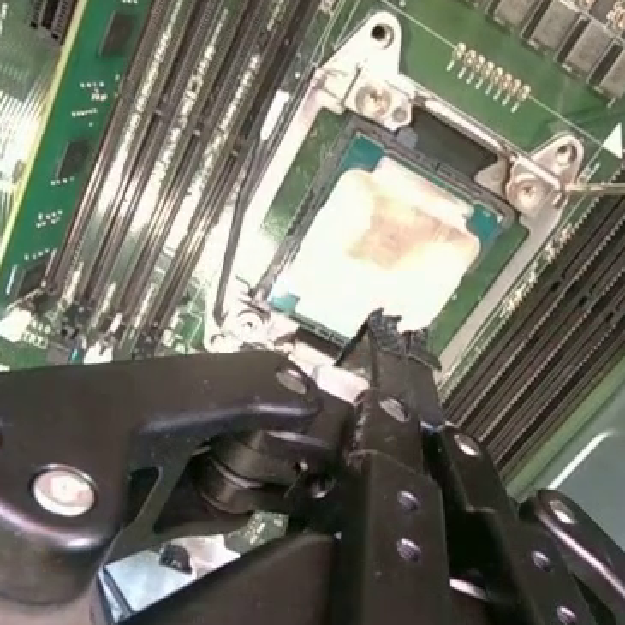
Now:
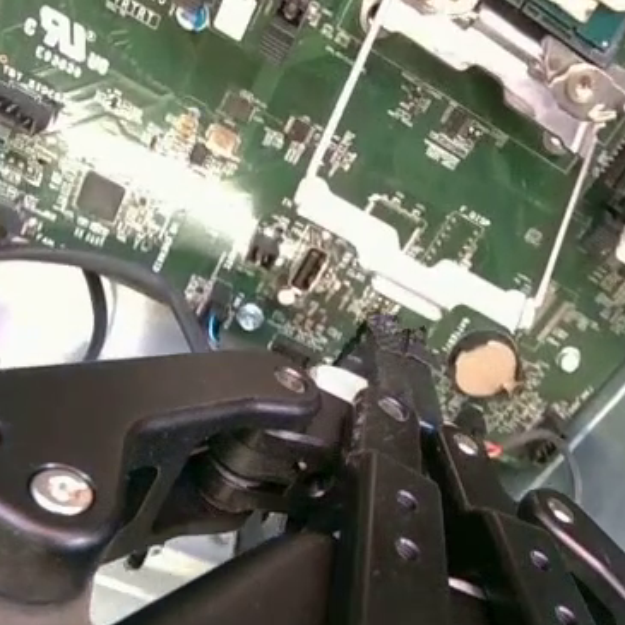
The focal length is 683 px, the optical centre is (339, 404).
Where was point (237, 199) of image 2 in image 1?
hidden
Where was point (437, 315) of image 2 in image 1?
hidden
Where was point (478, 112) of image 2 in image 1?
hidden
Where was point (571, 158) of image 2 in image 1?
hidden
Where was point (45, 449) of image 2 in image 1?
on the gripper
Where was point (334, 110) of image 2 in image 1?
hidden
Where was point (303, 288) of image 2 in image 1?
hidden
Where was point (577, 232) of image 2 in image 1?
hidden
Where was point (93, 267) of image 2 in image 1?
hidden
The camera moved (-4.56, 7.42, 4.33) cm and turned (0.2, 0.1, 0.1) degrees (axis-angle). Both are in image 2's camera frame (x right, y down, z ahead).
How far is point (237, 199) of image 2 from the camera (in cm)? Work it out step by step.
In image 1: hidden, so can't triangulate
Depth by eye ≈ 18.6 cm
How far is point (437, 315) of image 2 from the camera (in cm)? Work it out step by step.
In image 1: hidden, so can't triangulate
Depth by eye ≈ 20.6 cm
